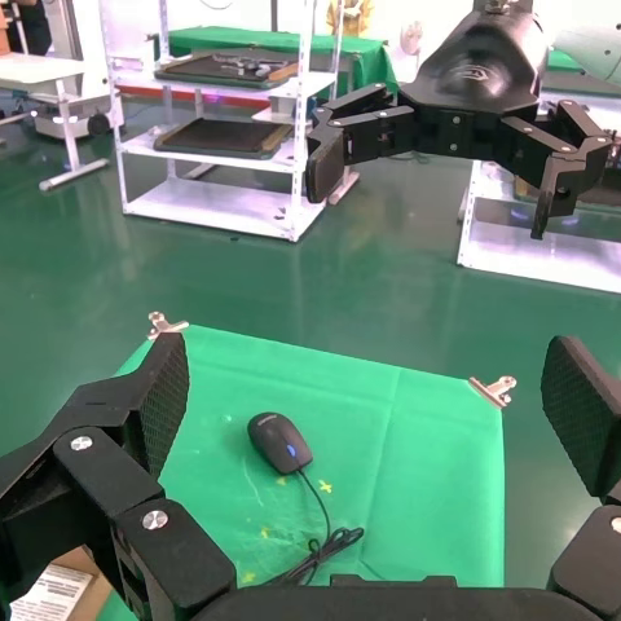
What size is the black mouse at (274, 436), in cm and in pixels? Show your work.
Real size ~ 9.0 cm
Endpoints: (260, 414), (297, 470)
Size in the image = sqrt((297 - 260)**2 + (470 - 414)**2) = 67 px
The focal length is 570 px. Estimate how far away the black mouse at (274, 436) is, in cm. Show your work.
Depth = focal length * real size / size in the image = 570 * 9.0 / 67 = 76.6 cm
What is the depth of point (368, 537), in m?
0.645
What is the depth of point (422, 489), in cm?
70.7
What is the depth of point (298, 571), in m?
0.595
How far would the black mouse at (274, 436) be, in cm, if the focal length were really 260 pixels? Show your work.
Depth = focal length * real size / size in the image = 260 * 9.0 / 67 = 34.9 cm
